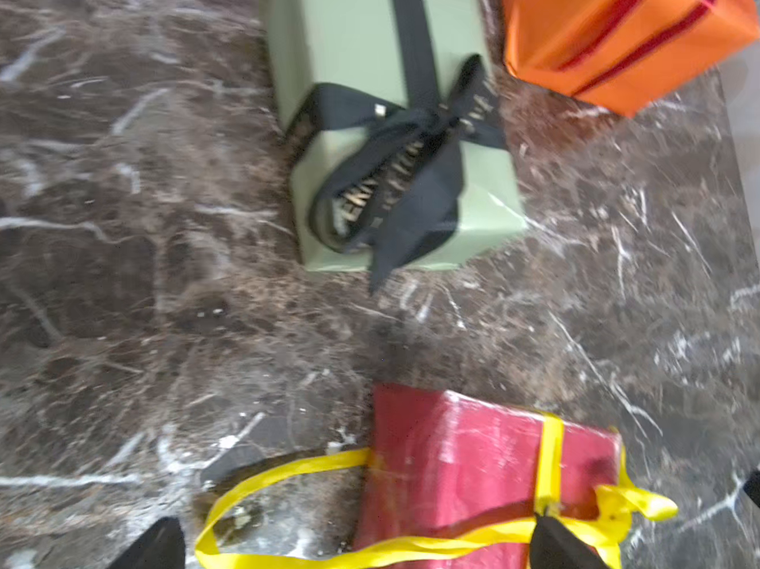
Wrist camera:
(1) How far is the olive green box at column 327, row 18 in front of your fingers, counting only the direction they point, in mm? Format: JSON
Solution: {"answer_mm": 189}
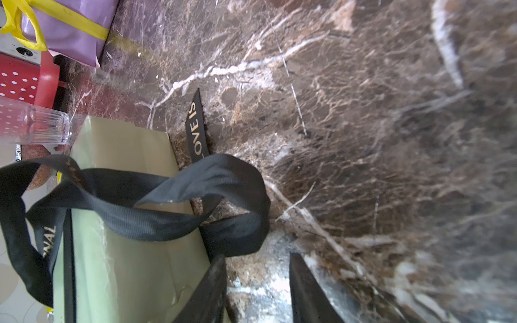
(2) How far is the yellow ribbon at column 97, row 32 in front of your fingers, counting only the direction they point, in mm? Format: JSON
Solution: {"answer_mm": 256}
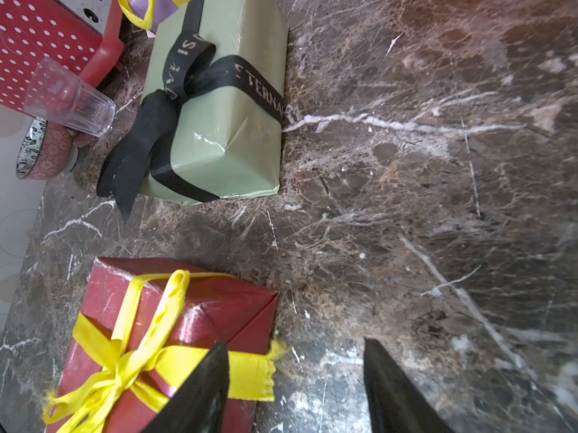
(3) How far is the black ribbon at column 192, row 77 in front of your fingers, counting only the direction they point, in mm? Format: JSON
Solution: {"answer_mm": 135}
